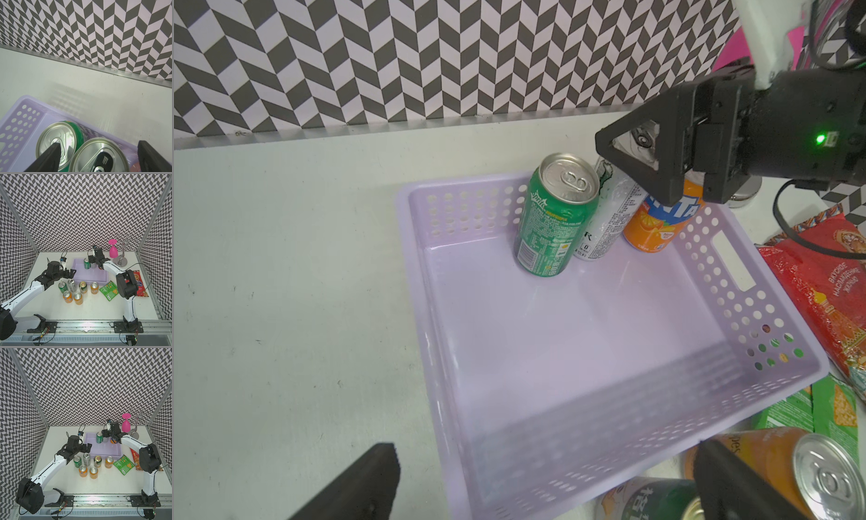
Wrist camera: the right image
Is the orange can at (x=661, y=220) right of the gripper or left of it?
right
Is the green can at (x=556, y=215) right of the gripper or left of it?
right
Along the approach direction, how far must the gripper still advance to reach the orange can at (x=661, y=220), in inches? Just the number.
10.7
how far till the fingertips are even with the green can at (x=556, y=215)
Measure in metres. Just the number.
0.196
